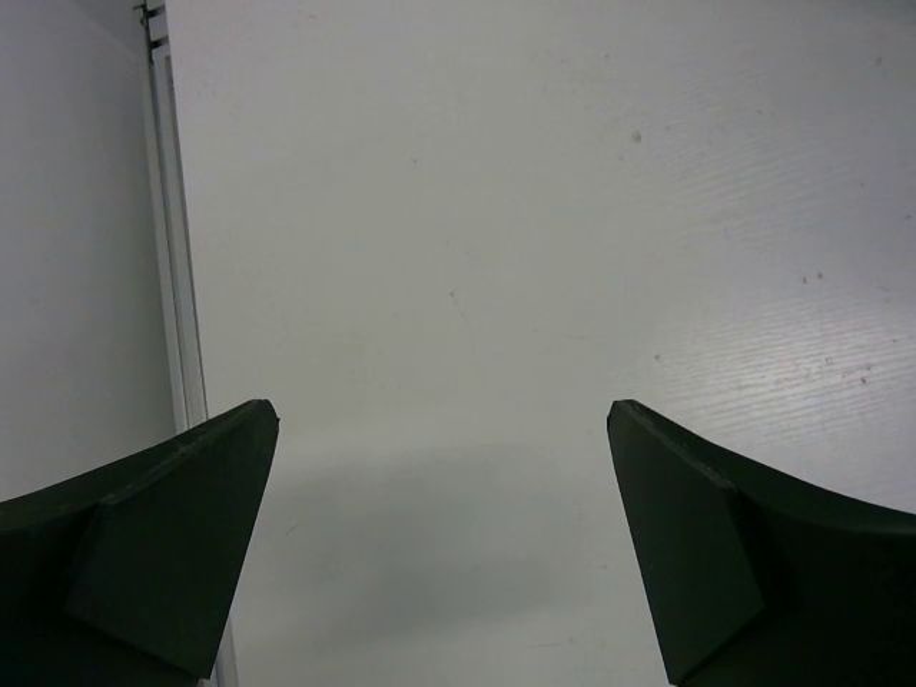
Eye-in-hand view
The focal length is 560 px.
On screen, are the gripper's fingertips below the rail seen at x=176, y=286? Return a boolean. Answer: True
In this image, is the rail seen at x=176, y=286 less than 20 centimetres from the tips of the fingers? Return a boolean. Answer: False
